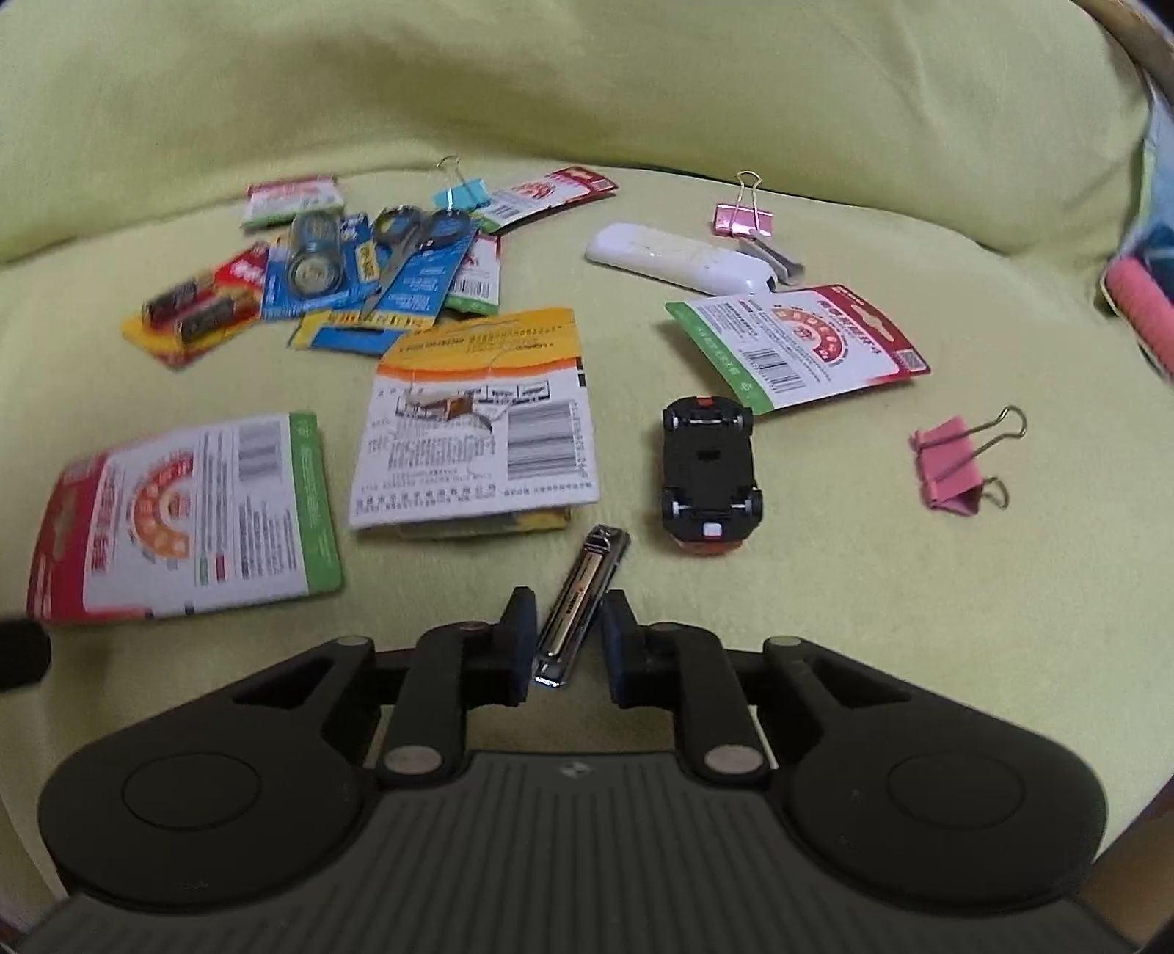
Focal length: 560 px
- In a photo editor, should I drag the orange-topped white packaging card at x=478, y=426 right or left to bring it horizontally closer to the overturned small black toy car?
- Right.
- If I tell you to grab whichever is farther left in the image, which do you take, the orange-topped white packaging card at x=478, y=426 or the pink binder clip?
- The orange-topped white packaging card.
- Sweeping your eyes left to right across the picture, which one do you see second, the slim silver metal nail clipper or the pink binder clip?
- The pink binder clip.
